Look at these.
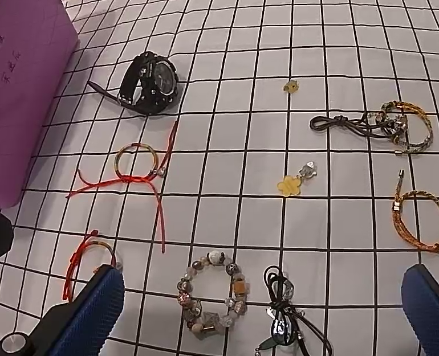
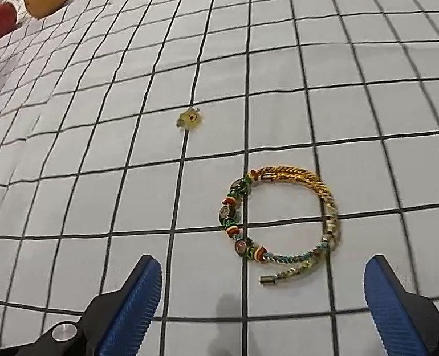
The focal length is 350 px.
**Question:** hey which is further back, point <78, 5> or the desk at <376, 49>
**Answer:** Point <78, 5>

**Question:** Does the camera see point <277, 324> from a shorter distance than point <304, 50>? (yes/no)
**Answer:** Yes

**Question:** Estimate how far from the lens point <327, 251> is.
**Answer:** Approximately 6.1 inches

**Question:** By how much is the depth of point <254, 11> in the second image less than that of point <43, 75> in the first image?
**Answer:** 4.8 inches

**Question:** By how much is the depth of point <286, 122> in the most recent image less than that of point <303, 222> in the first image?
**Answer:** 3.3 inches

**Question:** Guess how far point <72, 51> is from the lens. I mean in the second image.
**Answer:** Approximately 13.8 inches

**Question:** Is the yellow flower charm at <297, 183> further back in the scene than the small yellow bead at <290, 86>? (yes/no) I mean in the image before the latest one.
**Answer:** No

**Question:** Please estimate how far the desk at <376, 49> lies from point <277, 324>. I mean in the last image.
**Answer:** Approximately 7.9 inches

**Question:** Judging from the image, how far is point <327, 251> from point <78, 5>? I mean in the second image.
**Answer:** Approximately 18.9 inches

